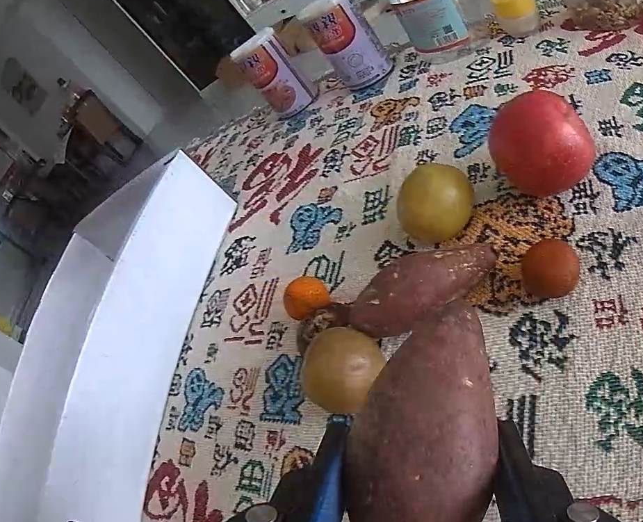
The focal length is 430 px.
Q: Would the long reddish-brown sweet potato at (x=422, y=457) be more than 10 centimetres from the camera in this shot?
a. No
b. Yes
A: a
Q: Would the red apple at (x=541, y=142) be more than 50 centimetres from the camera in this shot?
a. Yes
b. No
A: b
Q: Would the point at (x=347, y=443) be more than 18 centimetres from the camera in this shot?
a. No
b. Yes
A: a
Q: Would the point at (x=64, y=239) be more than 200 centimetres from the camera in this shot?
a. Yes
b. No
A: a
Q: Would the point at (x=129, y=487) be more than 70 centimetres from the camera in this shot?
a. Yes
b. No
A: b
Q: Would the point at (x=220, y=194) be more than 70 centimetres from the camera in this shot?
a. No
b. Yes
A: a
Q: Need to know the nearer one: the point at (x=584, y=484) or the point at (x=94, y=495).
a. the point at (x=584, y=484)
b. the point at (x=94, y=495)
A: a
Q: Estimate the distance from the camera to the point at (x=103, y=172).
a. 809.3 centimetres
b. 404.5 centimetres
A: b
